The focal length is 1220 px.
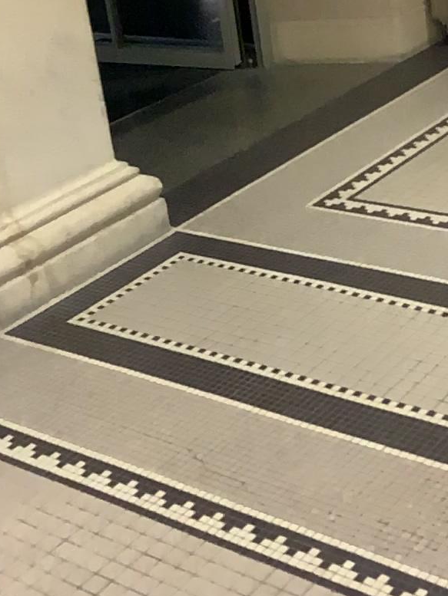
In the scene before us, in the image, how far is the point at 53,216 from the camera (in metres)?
3.60

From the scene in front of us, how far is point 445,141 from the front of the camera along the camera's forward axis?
420 cm

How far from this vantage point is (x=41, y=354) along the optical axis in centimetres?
326

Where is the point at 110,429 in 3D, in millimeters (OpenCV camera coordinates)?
(-258, 299, 2883)

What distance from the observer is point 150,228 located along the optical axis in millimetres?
3812

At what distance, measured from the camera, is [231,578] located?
2340 millimetres

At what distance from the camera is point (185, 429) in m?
2.84

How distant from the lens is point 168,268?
3597 mm

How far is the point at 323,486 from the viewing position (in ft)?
8.37

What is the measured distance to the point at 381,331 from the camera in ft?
10.1

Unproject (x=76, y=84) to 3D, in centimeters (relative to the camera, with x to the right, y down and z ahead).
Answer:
(-45, -64, 366)
